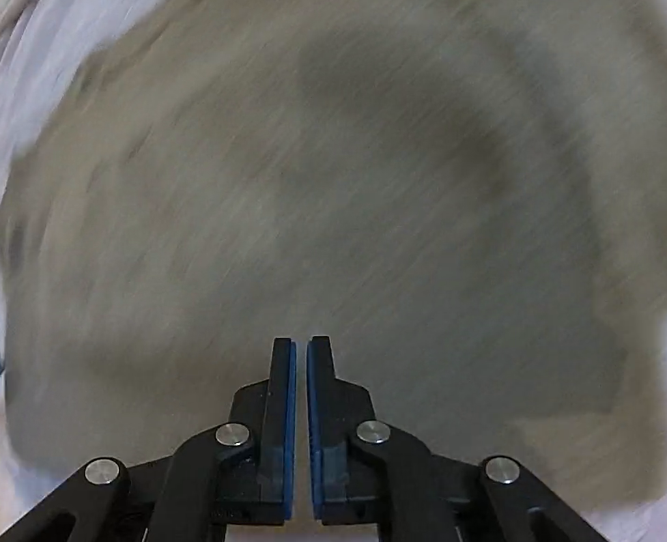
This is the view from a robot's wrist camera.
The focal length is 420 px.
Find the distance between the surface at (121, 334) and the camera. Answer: I'd say 211 millimeters.
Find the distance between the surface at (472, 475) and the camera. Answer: I'd say 71 millimeters.
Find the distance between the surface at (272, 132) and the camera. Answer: I'd say 172 millimeters.
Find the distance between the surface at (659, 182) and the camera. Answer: I'd say 105 millimeters.
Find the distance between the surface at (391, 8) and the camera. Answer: I'd say 148 millimeters.
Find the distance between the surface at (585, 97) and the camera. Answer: I'd say 116 millimeters.
